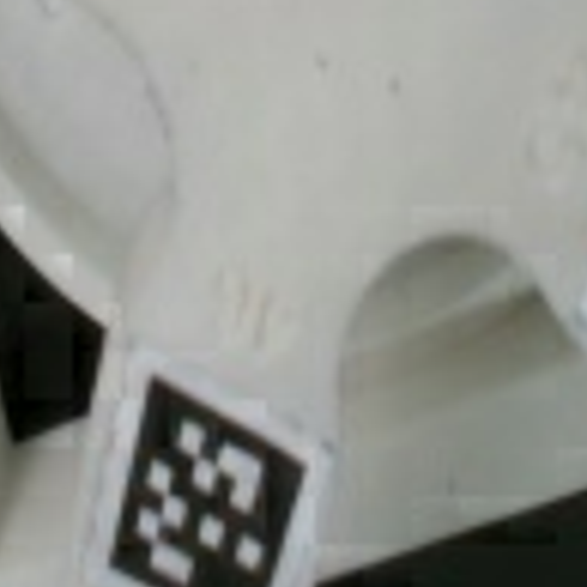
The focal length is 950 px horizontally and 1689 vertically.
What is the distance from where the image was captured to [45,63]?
21.3 cm

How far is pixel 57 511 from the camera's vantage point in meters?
0.235

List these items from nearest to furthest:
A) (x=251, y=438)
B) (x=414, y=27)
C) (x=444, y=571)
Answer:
(x=414, y=27) → (x=251, y=438) → (x=444, y=571)

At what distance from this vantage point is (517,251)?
3.96 inches

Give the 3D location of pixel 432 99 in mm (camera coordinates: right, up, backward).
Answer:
(14, 11, -94)

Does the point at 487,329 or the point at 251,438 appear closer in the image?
the point at 251,438

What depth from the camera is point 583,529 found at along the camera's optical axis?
26.7cm

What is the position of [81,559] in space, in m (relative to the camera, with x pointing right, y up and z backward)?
(-0.027, -0.019, -0.122)

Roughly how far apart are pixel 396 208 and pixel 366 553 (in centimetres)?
13.4

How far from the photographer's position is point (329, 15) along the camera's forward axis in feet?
0.300

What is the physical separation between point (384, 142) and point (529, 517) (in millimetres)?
182

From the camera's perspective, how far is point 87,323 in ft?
0.788

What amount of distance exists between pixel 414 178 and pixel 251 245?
0.018 meters

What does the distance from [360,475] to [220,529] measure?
0.346 ft

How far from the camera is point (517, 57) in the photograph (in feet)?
0.303

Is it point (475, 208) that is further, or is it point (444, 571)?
point (444, 571)

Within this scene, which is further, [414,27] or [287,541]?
[287,541]

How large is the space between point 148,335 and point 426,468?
12.5 cm

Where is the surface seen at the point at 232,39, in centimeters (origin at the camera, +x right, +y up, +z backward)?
(-0.6, 1.4, -9.3)

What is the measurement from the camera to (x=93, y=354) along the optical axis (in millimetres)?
243

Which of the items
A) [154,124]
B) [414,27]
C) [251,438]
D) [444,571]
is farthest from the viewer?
[444,571]

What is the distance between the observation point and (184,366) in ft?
0.358
